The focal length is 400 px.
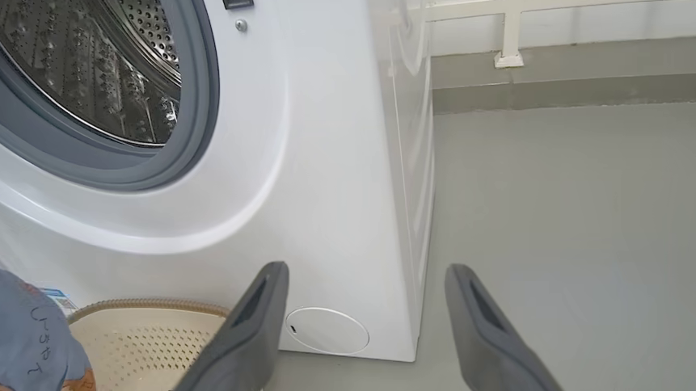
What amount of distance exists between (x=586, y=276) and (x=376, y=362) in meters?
0.333

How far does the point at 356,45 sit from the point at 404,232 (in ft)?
0.612

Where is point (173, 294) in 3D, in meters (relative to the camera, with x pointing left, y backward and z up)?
(0.227, -0.511, -0.130)

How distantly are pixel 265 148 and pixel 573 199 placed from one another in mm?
589

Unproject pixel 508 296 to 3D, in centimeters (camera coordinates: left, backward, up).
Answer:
(-23.5, -56.7, -15.0)

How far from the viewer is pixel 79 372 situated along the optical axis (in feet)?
0.851

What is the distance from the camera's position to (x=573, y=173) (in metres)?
0.749

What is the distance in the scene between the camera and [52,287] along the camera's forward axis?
572 mm

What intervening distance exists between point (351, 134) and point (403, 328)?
252 millimetres

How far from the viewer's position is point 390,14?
287 millimetres

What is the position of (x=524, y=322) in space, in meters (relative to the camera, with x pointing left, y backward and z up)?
(-0.243, -0.530, -0.176)

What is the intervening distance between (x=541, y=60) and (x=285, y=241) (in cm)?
91.7

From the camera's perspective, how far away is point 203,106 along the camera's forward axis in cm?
34.1

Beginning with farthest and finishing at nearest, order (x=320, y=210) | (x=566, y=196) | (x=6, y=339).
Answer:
1. (x=566, y=196)
2. (x=320, y=210)
3. (x=6, y=339)

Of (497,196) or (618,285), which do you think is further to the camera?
(497,196)

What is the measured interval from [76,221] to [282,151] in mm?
328

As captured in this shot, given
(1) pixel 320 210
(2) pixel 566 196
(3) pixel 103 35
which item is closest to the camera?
(1) pixel 320 210

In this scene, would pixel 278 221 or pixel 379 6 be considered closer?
pixel 379 6

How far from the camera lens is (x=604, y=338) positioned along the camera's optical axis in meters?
0.489

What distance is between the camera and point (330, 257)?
15.63 inches

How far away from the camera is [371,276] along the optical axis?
1.316 ft

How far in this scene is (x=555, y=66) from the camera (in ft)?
3.159

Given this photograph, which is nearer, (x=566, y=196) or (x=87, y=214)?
(x=87, y=214)
